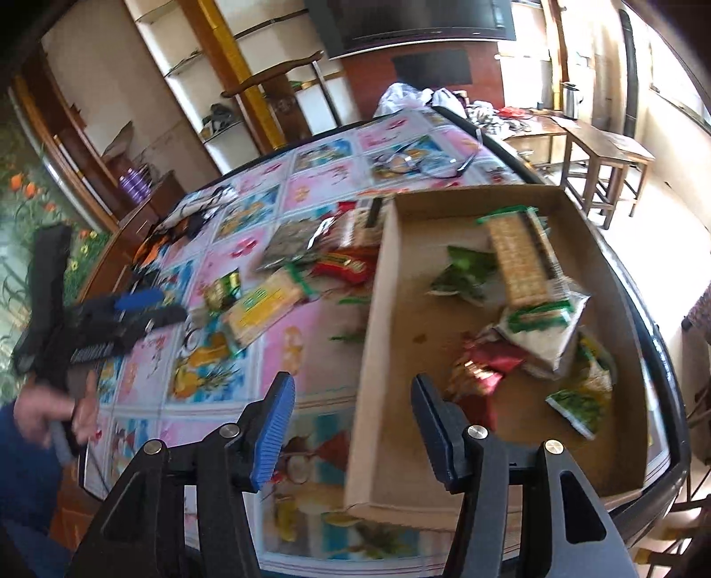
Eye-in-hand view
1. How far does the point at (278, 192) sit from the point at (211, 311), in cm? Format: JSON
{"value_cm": 26.8}
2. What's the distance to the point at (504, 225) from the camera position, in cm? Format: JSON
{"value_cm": 19.3}
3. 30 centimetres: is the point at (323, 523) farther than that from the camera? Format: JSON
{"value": false}
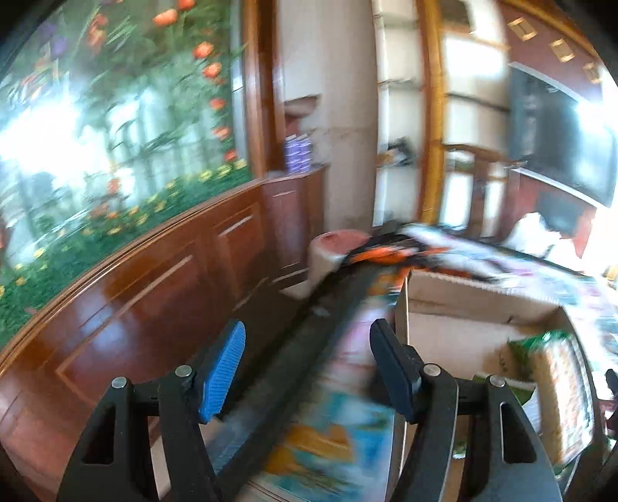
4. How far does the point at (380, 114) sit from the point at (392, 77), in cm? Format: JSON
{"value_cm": 27.6}
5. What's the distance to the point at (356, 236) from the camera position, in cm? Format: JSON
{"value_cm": 103.1}
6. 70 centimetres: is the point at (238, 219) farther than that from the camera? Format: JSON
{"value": true}
